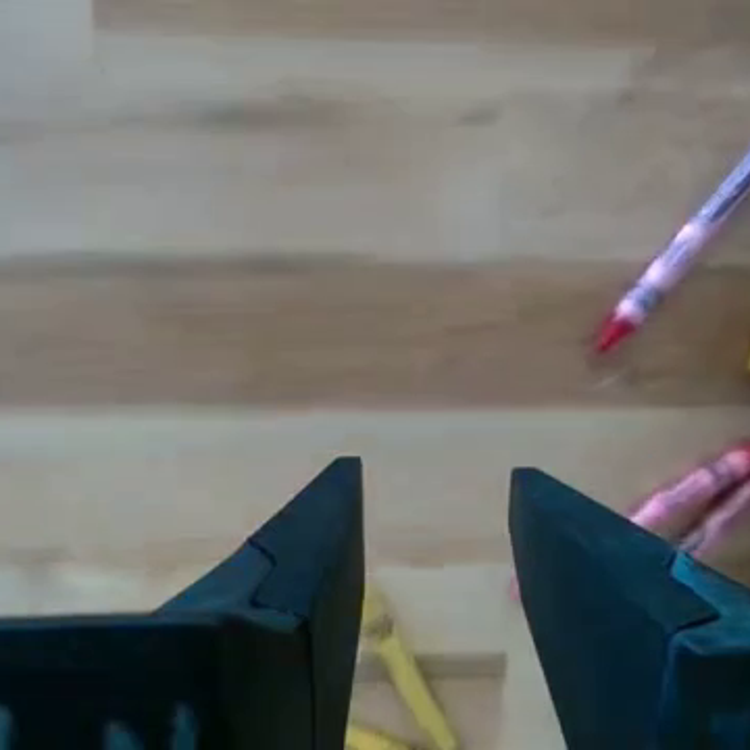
Within the frame, could more equal-width items be lined up side by side to the right of the red-pink crayon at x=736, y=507 than to its left? no
Swiping the red-pink crayon away from the gripper: left or right, from the camera's view? right
